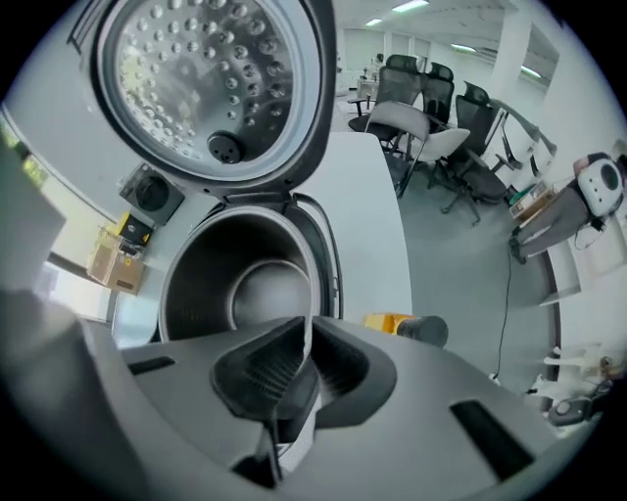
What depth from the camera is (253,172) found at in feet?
0.541

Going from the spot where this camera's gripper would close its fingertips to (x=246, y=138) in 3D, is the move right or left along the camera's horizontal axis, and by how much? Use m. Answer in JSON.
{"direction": "left", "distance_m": 0.064}

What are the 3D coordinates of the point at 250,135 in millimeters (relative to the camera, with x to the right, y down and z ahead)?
(-66, -117, 129)

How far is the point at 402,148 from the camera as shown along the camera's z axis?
1.003 metres

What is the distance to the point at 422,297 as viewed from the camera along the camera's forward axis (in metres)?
0.949

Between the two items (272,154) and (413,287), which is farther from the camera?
(413,287)

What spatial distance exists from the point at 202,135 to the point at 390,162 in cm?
118.0

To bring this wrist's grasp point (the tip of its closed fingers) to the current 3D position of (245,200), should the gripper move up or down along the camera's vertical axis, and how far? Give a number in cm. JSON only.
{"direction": "up", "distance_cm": 12.3}

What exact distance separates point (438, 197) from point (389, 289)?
63.22 inches

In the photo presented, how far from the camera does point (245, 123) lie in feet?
0.380

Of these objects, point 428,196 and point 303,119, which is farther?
point 428,196

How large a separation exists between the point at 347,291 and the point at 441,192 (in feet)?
5.781

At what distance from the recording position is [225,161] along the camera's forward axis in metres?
0.154

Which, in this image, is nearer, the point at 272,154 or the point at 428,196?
the point at 272,154

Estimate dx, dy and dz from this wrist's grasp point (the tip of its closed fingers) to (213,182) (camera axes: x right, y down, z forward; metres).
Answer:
(-0.134, -0.143, 0.071)

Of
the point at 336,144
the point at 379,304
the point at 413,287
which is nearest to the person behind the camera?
the point at 379,304

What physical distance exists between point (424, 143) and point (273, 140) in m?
1.159

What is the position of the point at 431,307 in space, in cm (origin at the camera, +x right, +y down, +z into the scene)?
(91.8, 48.0, 90.8)

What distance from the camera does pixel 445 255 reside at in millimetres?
1031

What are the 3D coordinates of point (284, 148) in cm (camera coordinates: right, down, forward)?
(-2.8, -9.9, 13.3)

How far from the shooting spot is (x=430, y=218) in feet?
3.858

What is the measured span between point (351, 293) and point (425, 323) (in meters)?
0.217

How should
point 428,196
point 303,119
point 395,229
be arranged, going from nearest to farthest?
point 303,119 → point 395,229 → point 428,196

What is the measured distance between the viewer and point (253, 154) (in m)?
0.149

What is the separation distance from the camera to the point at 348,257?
0.356 meters

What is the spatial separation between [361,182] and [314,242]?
37.9cm

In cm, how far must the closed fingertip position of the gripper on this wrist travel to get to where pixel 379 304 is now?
26.1
